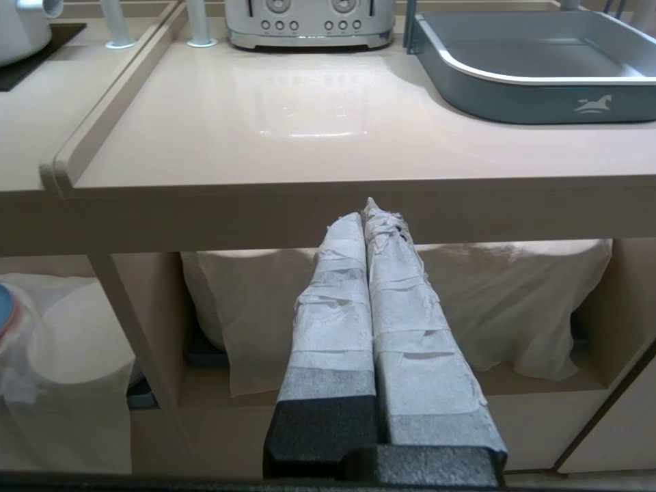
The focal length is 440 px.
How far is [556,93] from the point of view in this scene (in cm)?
55.2

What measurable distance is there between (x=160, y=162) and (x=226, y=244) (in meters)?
0.122

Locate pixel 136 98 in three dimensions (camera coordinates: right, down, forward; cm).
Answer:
(-28.2, -21.6, 63.7)

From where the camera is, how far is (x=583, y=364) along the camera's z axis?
2.806ft

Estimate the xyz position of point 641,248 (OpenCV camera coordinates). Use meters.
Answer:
(0.524, 0.004, 0.724)

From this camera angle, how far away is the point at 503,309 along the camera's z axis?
79.1cm

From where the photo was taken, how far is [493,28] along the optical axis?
80.2 centimetres

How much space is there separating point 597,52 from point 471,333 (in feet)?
1.809

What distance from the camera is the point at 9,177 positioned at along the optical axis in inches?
18.79

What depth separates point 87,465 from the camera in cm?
82.7

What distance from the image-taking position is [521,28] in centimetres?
80.4

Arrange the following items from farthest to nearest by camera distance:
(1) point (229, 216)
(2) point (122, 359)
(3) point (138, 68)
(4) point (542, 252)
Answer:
(2) point (122, 359), (4) point (542, 252), (3) point (138, 68), (1) point (229, 216)

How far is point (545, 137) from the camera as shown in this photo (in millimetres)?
550

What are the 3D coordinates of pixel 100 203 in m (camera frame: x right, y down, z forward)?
(-0.252, -0.046, 0.479)

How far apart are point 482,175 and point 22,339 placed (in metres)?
0.860

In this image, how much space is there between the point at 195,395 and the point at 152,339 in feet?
0.621

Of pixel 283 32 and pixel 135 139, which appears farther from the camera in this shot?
pixel 283 32

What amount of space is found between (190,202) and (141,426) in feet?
1.848

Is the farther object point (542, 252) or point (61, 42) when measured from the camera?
point (61, 42)

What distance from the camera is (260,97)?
63.9 centimetres

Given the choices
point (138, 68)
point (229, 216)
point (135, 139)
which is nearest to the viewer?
point (229, 216)

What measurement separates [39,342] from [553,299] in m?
0.945

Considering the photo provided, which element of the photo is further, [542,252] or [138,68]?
[542,252]
